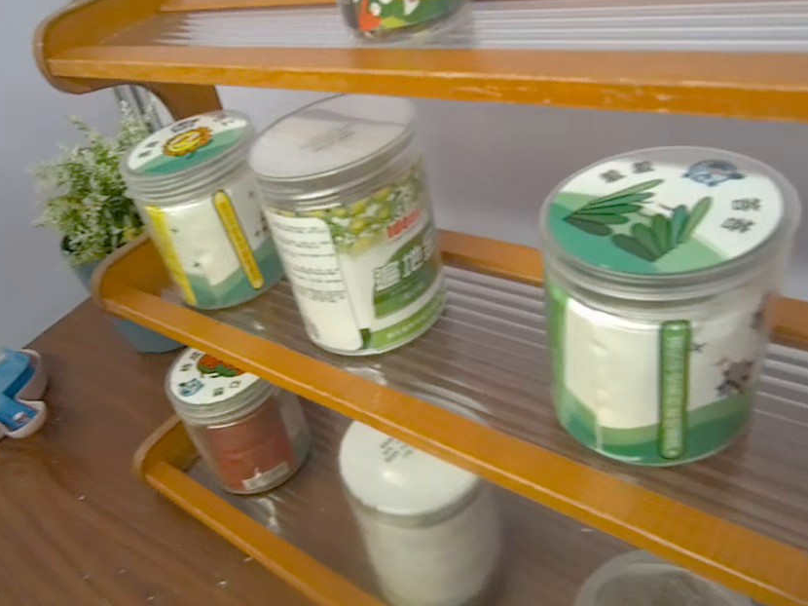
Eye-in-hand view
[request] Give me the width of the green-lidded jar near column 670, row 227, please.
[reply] About 7.7 cm.
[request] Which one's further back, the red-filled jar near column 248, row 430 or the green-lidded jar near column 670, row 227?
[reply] The red-filled jar.
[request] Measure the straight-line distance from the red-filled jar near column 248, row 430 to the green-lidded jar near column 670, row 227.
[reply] About 30.7 cm.
